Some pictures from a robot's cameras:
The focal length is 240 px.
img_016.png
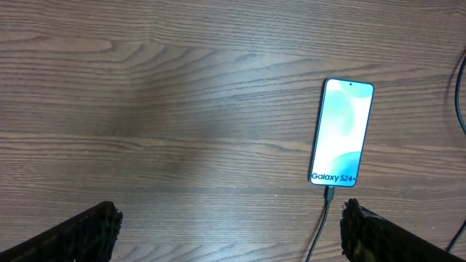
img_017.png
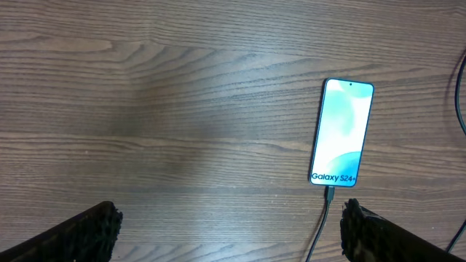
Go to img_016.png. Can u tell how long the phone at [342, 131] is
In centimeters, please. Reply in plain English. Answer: Roughly 15.4 cm at its longest.
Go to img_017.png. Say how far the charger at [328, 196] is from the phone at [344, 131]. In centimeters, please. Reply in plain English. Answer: 10.3 cm
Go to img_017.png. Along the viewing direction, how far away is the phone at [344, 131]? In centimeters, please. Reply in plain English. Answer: About 34.5 cm.
